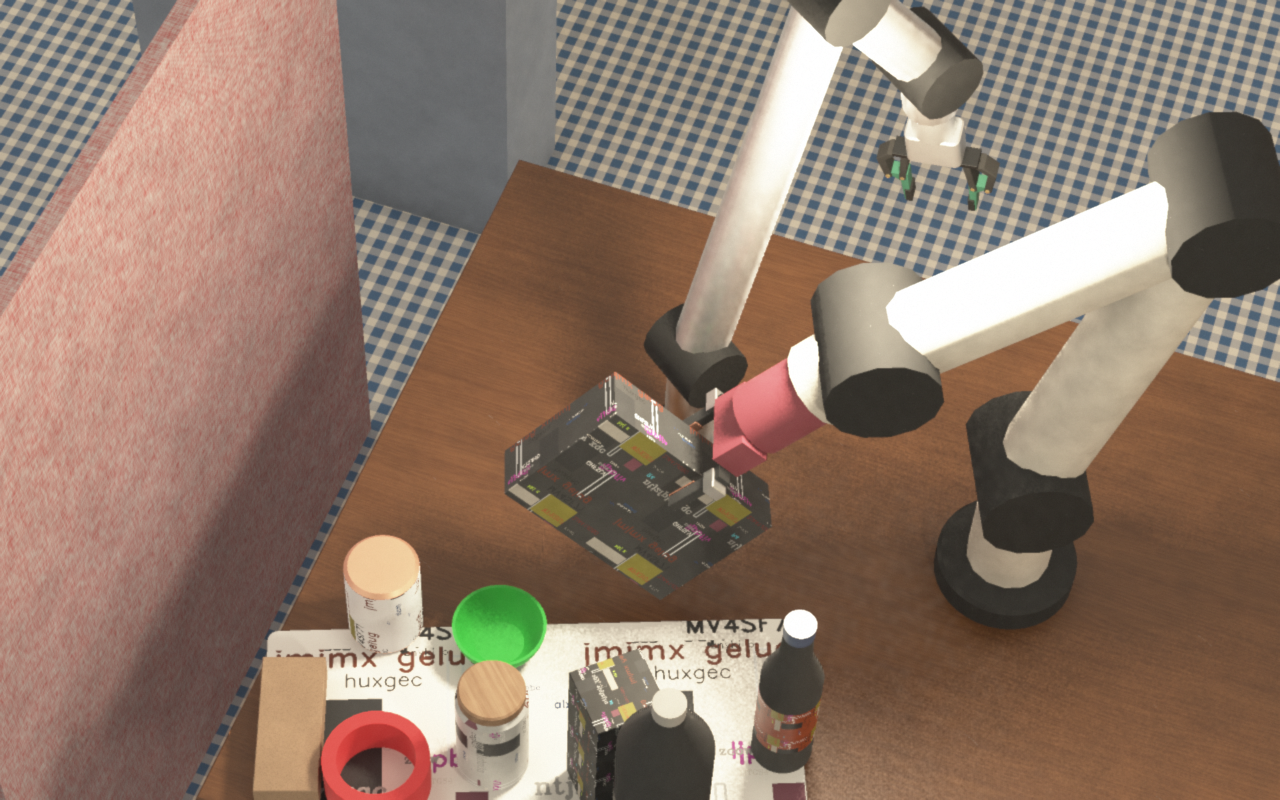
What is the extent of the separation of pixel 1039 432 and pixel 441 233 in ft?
4.932

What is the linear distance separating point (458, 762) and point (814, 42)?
30.40 inches

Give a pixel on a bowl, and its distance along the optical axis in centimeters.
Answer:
(499,625), 271.8 centimeters

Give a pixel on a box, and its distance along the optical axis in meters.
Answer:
(290, 728), 2.610 meters

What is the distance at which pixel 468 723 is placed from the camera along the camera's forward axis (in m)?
2.519

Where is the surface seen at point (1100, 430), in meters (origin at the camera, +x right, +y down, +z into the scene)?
(0.427, 0.028, 2.512)

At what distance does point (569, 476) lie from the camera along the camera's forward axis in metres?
2.561

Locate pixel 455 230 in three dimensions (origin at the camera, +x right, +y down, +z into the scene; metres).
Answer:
(-0.263, -0.242, 3.869)

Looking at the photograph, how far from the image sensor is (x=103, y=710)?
2948 millimetres

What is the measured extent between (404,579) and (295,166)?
61.7cm

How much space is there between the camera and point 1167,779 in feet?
8.684

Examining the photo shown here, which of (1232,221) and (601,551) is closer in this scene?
(1232,221)

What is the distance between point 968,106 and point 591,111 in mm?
563

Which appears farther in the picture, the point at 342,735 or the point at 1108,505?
the point at 1108,505

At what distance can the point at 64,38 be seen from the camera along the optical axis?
159.86 inches

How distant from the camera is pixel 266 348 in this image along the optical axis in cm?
312.3

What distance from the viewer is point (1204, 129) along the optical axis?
2300mm

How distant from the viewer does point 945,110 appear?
254.6cm

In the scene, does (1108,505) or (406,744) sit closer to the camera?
(406,744)
